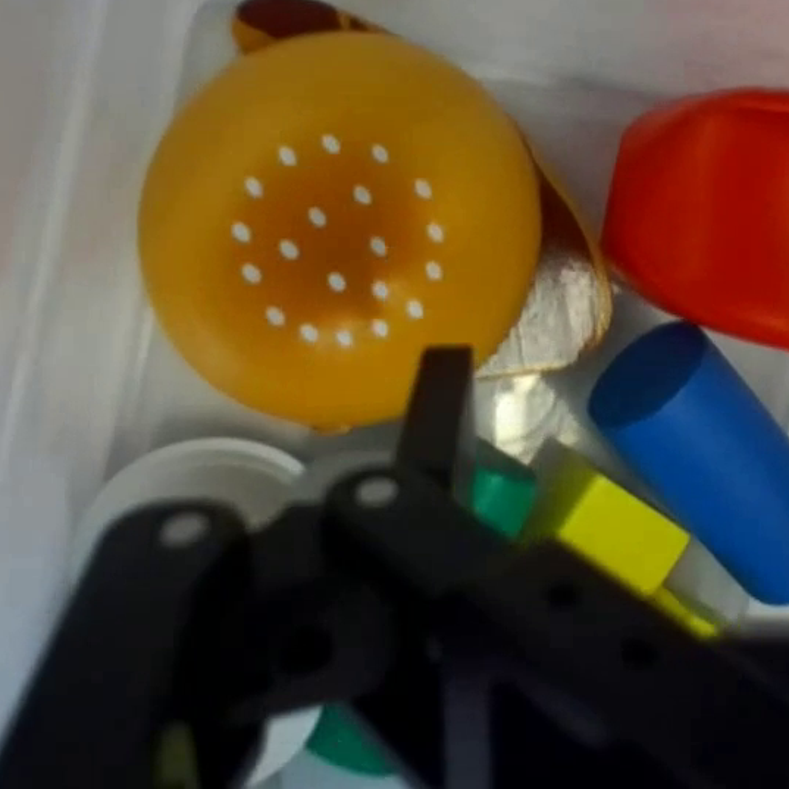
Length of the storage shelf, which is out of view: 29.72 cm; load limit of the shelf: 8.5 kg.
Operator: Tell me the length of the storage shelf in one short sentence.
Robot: The storage shelf is 29.72 cm long.
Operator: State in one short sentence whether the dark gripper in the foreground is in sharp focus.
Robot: No, the dark gripper in the foreground looks blurry.
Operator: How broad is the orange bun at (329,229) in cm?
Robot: Around 6.8 centimeters.
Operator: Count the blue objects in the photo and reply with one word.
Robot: One
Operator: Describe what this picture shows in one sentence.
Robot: A dark gripper reaches over a clear plastic container holding colourful objects, including an orange toy bun with white dots, a blue cylinder, a red object and a yellow block.
